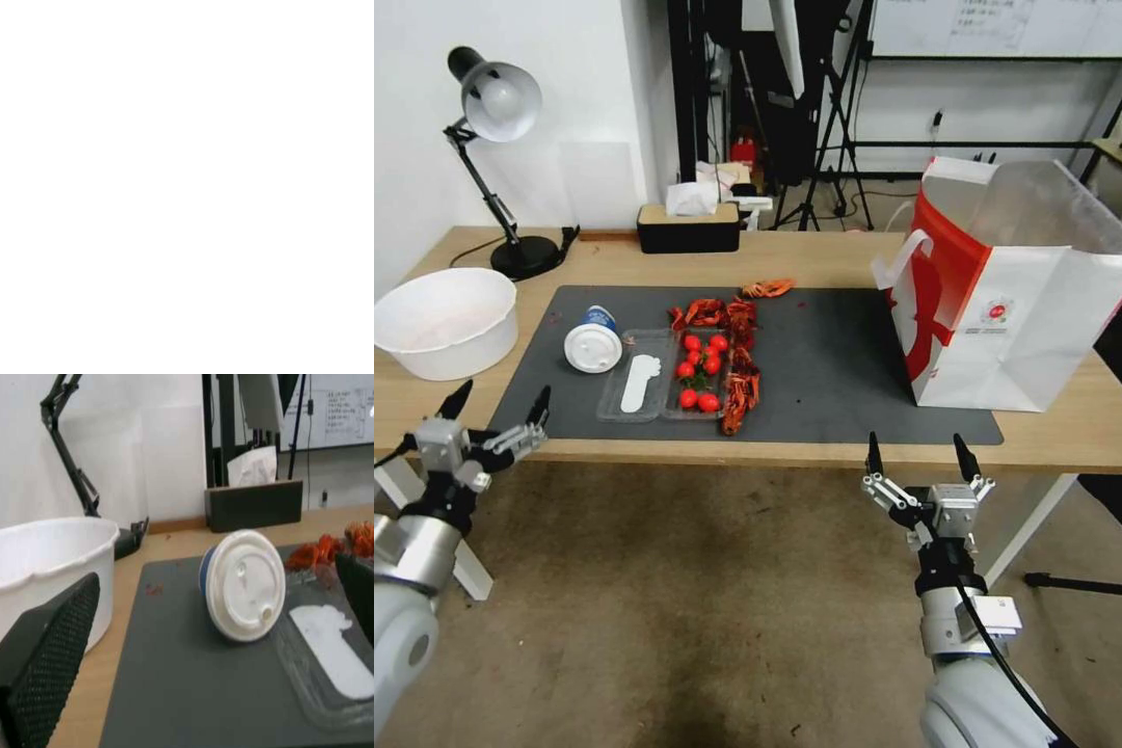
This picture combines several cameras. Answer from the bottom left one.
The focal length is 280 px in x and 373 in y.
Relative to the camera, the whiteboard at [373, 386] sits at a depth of 2.44 m.
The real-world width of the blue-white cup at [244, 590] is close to 0.09 m.
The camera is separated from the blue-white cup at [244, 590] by 0.30 m.
